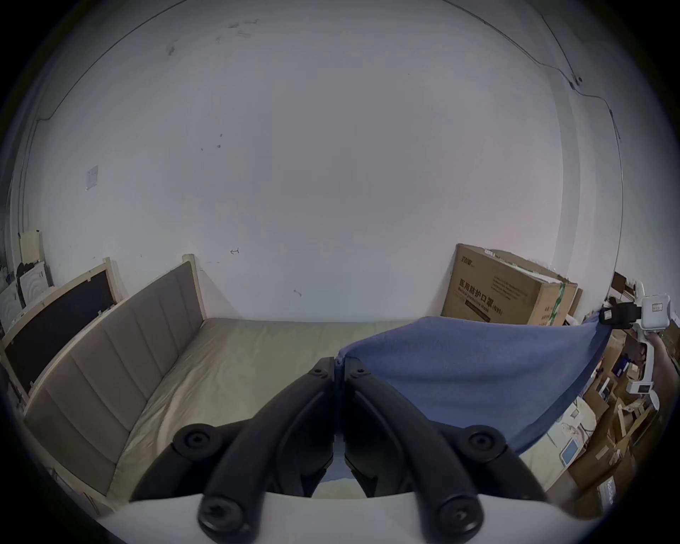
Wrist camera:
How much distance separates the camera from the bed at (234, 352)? 0.792 meters
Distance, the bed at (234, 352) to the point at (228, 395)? 0.246 meters
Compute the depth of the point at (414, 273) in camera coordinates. 1.110 meters
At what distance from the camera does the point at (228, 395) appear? 0.573 meters
